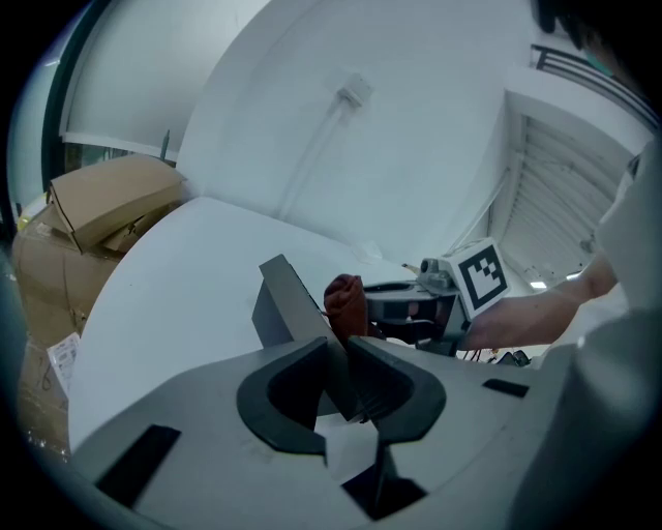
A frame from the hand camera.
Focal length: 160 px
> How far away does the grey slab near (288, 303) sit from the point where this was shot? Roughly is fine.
5in
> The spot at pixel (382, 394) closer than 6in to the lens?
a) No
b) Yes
b) Yes
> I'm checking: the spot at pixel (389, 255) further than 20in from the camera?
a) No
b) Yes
b) Yes
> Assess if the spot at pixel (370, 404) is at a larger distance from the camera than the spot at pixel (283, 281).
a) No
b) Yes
a) No
